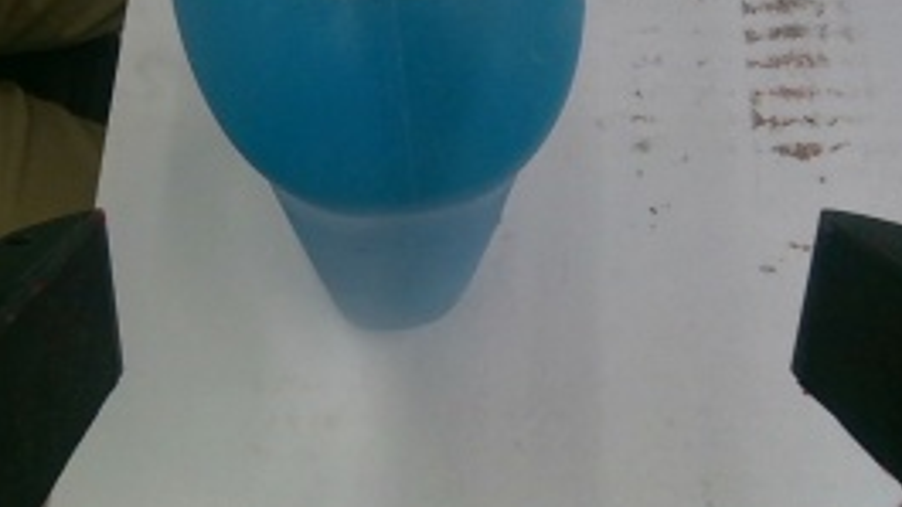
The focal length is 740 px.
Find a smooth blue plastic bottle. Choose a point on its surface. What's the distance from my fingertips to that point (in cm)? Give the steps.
Where the fingertips would meet: at (446, 239), depth ≈ 11.2 cm
Smooth blue plastic bottle: at (386, 86), depth ≈ 8.1 cm
Ahead = object depth − fingertip depth = 8.1 − 11.2 = -3.1 cm
Right of the fingertips ≈ -0.9 cm
Down from the fingertips ≈ -1.8 cm
Distance = √(ahead² + right² + down²) = √((-3.1)² + (-0.9)² + (-1.8)²) = 3.7 cm
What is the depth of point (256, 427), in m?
0.231
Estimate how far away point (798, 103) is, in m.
0.260
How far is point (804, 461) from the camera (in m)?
0.228
